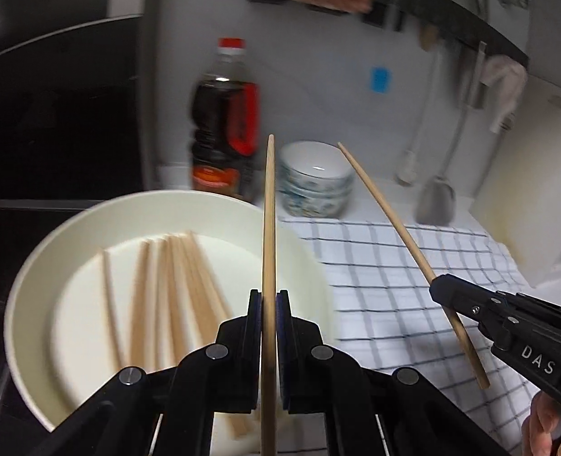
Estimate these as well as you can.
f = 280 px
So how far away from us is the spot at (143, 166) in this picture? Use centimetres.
37.0

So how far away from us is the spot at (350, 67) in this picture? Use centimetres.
39.1

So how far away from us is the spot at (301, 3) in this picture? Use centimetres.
32.0

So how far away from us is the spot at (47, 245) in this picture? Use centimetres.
20.4

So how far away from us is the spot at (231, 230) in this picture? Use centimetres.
32.2

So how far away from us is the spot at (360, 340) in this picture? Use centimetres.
27.6

